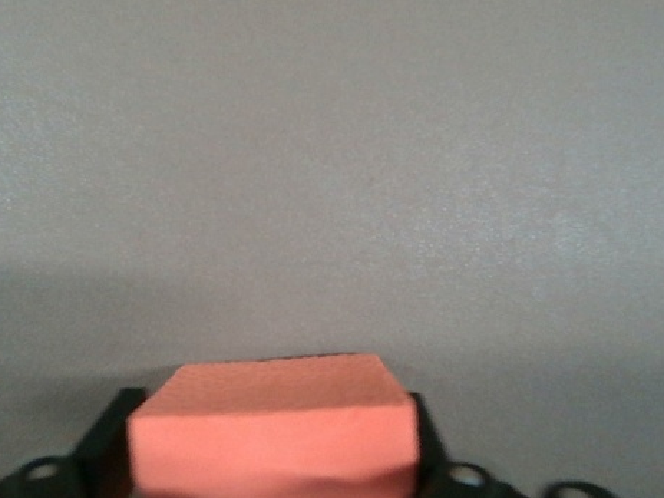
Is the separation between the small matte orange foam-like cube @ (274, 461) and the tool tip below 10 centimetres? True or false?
true
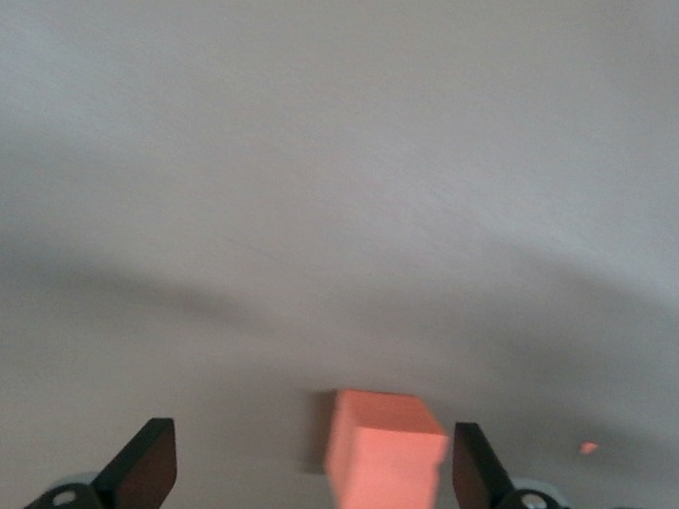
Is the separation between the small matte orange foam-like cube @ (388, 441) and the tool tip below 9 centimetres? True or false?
false
